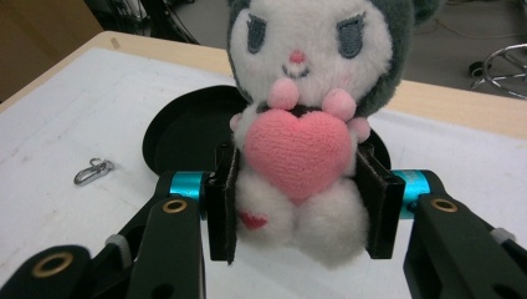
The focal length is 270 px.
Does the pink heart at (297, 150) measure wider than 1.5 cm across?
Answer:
yes
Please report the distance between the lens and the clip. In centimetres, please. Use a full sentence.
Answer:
The clip sits 36.1 cm from the camera.
